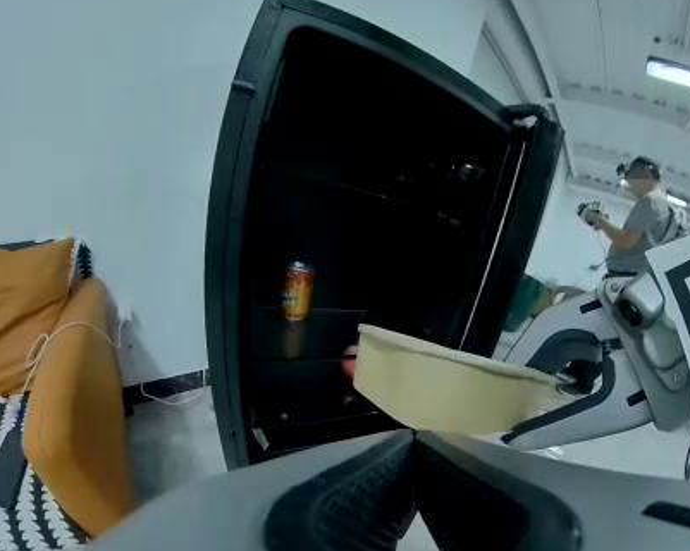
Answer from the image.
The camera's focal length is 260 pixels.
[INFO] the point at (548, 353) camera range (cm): 14.3
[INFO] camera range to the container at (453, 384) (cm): 11.5
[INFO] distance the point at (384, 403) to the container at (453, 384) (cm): 4.3
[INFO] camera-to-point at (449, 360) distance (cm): 11.6
